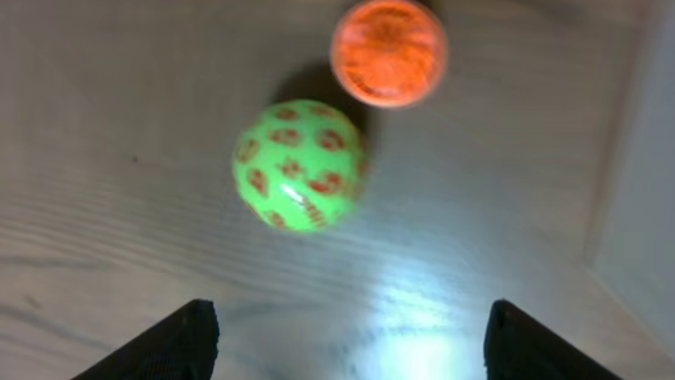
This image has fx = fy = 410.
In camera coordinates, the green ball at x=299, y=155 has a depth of 7 in.
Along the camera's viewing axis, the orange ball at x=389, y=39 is 8 in out.
